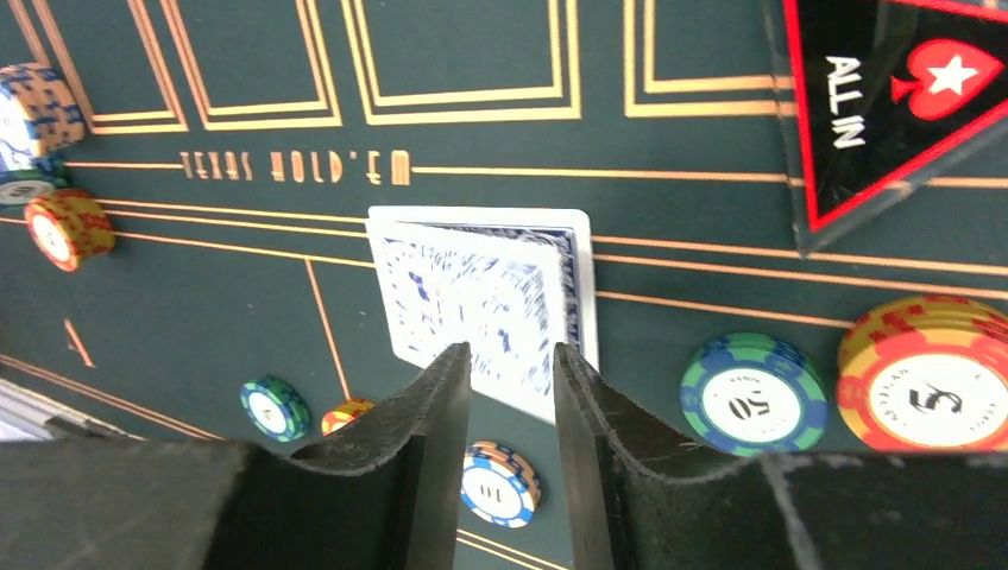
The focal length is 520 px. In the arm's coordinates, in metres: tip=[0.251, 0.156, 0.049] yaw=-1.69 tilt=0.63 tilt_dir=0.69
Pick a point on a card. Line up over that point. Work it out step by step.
Card: at (471, 285)
Spot straight below the gripper: (556, 332)
Offset right in the picture ≈ -0.034 m
Offset up in the picture ≈ 0.011 m
Picture right, in the arm's axes = (cos(yaw), sin(yaw)) = (cos(-1.69), sin(-1.69)) = (-0.119, -0.993)
Picture up, in the arm's axes = (-sin(yaw), cos(yaw)) = (0.993, -0.119)
Move = offset right · picture right + offset up · picture up = -0.034 · (-0.119, -0.993) + 0.011 · (0.993, -0.119) = (0.015, 0.032) m
Goal = tip + move = (0.251, 0.156) + (0.015, 0.032) = (0.266, 0.188) m
Distance to move = √(0.015² + 0.032²) = 0.035 m
Lined up already (within 0.02 m)? 0.035 ≥ 0.02, so no
